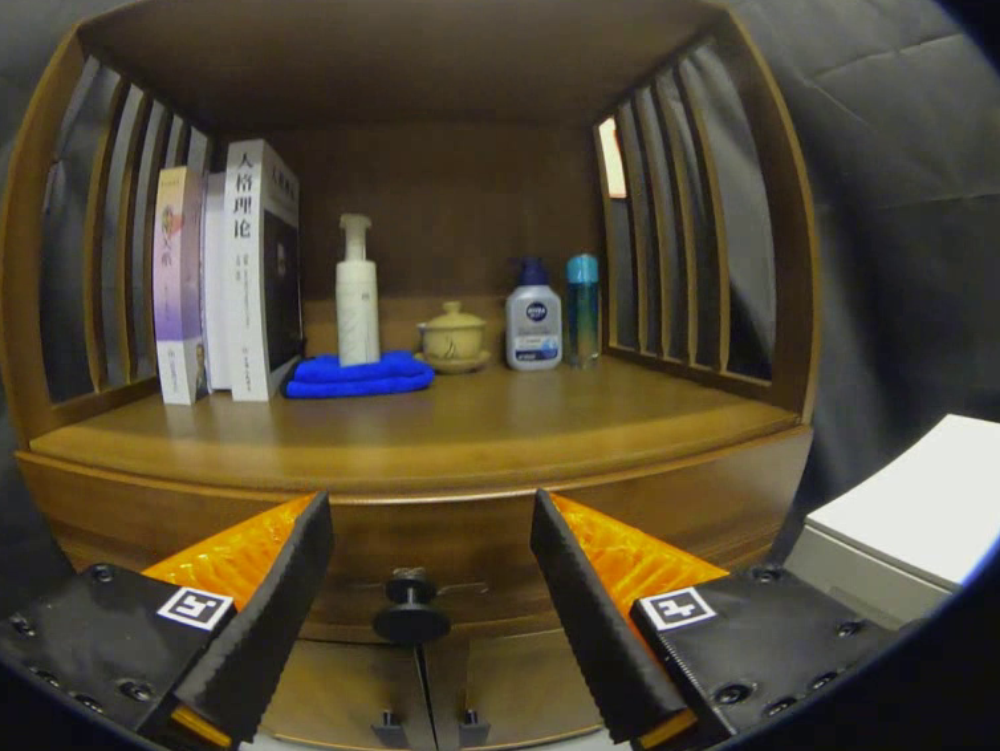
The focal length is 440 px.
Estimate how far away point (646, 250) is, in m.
0.433
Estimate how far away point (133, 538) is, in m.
0.184
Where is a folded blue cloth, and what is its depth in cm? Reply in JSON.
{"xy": [360, 374], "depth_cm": 38.2}
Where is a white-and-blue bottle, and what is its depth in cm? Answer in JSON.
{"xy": [533, 321], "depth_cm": 46.3}
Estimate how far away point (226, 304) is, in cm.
34.9
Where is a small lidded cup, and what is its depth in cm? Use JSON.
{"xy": [454, 337], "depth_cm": 45.3}
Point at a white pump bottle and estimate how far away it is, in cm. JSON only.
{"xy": [357, 297], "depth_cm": 43.2}
